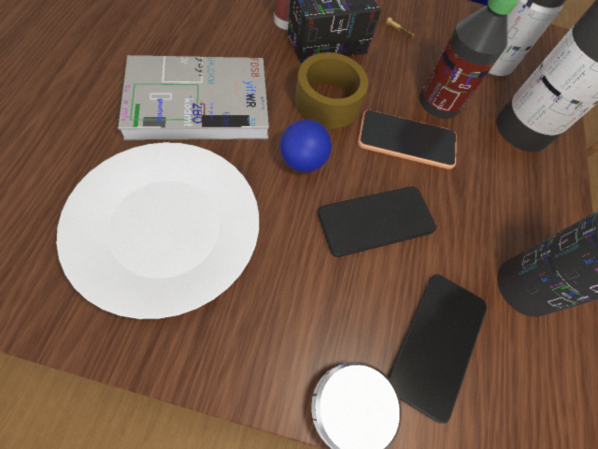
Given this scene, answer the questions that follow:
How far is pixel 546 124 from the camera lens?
51.6 centimetres

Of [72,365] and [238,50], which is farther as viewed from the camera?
[238,50]

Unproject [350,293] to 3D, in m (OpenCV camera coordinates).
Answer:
(0.061, 0.081, 0.440)

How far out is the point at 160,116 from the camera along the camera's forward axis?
49.0 cm

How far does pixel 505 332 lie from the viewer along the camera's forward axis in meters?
0.44

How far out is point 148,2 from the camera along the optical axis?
0.61 metres

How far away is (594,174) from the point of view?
1530 millimetres

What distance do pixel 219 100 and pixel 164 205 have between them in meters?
0.17

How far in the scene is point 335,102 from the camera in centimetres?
50.1

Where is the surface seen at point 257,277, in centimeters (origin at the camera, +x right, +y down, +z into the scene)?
(-4.9, 6.2, 43.6)

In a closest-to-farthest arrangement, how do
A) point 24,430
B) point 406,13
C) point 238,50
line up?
point 238,50 < point 406,13 < point 24,430

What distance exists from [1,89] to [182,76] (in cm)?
24.4

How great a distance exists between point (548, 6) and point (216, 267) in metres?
0.57

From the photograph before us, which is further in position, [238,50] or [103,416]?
[103,416]

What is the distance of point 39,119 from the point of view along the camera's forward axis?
0.49 metres

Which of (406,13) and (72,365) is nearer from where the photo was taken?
(72,365)

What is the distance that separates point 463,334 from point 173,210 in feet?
1.22

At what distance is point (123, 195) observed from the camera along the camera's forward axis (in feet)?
1.49

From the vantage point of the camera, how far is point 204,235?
1.464ft

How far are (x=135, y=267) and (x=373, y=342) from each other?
0.28 metres

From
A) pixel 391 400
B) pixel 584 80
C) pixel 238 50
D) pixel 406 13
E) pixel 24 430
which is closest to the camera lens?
pixel 391 400

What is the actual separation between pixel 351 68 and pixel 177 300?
0.39 metres

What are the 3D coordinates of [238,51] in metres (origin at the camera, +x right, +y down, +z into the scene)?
(-0.095, -0.272, 0.587)
